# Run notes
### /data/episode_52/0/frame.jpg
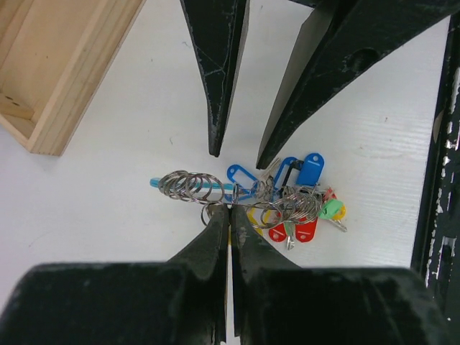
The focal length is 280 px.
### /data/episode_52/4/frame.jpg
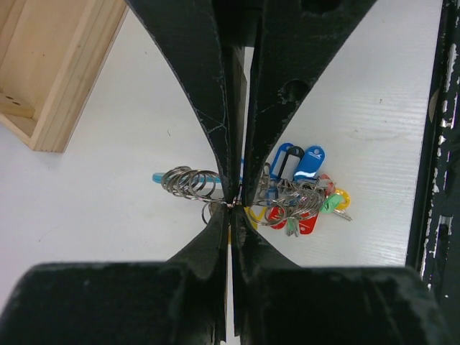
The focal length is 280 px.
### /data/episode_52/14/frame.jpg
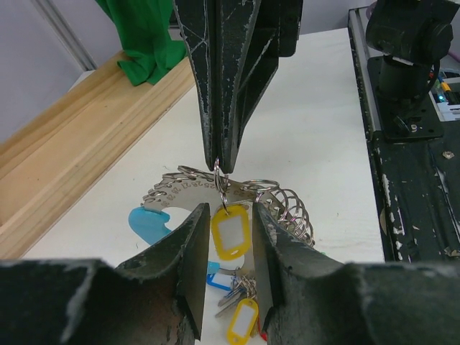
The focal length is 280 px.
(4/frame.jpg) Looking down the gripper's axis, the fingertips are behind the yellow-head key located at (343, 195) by ten centimetres.
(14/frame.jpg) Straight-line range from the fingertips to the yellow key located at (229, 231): two centimetres.
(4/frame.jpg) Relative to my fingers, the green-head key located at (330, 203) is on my right.
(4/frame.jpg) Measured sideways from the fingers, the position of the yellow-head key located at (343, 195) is twelve centimetres right.
